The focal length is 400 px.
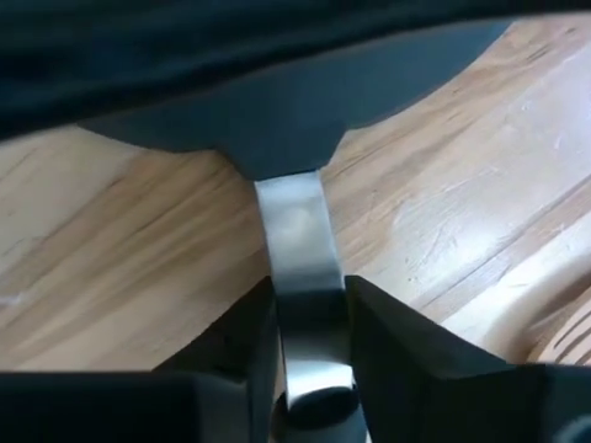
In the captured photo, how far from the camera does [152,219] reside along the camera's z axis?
7.7 cm

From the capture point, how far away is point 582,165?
0.107 meters

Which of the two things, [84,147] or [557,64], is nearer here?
[84,147]

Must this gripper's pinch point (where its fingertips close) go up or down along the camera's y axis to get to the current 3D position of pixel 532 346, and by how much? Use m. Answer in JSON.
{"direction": "down", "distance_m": 0.019}

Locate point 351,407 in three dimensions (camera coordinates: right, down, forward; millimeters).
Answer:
(13, 43, 93)

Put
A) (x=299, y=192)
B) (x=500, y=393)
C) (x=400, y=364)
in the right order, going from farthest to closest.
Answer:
(x=299, y=192), (x=400, y=364), (x=500, y=393)

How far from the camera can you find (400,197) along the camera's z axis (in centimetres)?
9.1

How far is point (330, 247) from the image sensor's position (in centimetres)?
8.8

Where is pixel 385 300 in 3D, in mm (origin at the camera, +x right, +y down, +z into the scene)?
(19, 17, 86)

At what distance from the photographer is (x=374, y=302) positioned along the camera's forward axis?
84mm

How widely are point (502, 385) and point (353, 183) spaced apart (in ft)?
0.176

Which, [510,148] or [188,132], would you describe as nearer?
[188,132]

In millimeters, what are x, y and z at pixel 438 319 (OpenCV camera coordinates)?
(39, 27, 110)

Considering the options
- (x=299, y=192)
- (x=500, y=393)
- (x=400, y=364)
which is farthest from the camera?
(x=299, y=192)

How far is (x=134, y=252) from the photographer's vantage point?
0.255 ft

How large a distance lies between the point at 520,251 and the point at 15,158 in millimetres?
120

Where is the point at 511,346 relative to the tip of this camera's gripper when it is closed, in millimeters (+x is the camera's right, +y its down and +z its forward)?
(62, 18, 15)

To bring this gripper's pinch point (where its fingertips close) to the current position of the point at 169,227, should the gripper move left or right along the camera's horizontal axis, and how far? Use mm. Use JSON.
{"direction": "left", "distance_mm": 29}

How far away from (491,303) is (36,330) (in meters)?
0.114

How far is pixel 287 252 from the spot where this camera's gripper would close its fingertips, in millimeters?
27

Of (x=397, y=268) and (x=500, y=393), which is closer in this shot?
(x=500, y=393)

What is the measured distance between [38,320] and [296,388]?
0.186ft

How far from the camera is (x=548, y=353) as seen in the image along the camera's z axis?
0.432 feet

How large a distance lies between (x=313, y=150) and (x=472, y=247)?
0.052 metres

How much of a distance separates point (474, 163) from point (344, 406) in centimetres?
6.4

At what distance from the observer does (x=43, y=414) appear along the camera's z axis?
0.034 meters

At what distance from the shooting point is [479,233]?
0.104m
